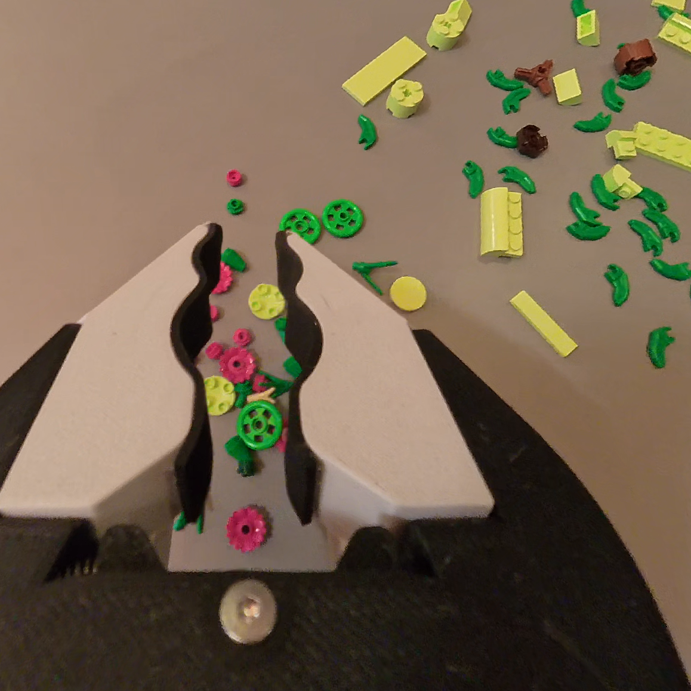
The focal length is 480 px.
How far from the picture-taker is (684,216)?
0.261 metres

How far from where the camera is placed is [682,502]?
0.231 meters

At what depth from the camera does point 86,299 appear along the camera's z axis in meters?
0.193

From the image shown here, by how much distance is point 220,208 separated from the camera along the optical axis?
21.4 centimetres

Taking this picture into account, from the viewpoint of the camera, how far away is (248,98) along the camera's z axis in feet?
0.746

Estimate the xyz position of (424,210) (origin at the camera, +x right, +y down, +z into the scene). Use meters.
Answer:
(0.034, -0.067, 0.235)

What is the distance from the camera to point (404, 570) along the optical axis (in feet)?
0.228

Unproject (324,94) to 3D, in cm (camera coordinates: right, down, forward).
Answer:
(-1.3, -13.2, 23.7)

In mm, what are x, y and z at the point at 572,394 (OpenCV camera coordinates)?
(91, 18, 231)

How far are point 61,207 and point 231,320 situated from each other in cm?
9.7

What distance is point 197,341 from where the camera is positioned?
9.5 cm

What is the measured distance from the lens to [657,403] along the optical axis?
23.8 centimetres

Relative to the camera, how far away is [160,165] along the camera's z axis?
8.31 inches
